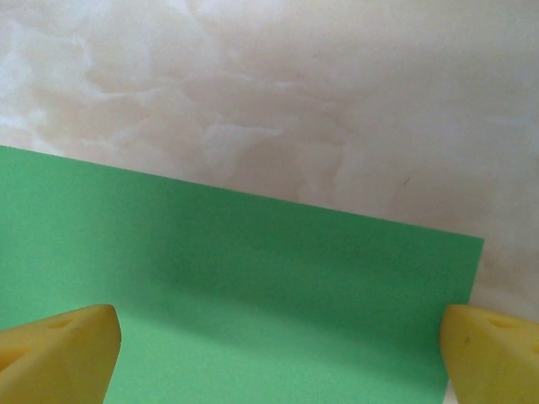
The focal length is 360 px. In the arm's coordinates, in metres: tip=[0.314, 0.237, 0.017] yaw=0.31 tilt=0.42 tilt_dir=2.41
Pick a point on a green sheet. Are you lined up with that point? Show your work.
Green sheet: pixel (251, 299)
Spot straight below the gripper: (287, 310)
Offset right in the picture: about -0.011 m
Offset up in the picture: about 0.002 m
Picture right, in the arm's axes = (cos(yaw), sin(yaw)) = (cos(0.31), sin(0.31)) = (0.952, 0.305)
Picture up, in the arm's axes = (-sin(yaw), cos(yaw)) = (-0.305, 0.952)
Move = offset right * picture right + offset up * picture up = -0.011 * (0.952, 0.305) + 0.002 * (-0.305, 0.952) = (-0.011, -0.001) m
Target = tip + move = (0.314, 0.237) + (-0.011, -0.001) = (0.303, 0.236) m
Distance to move = sqrt((-0.011)^2 + (-0.001)^2) = 0.011 m
Lined up (within 0.02 m)? 0.011 < 0.02, so yes
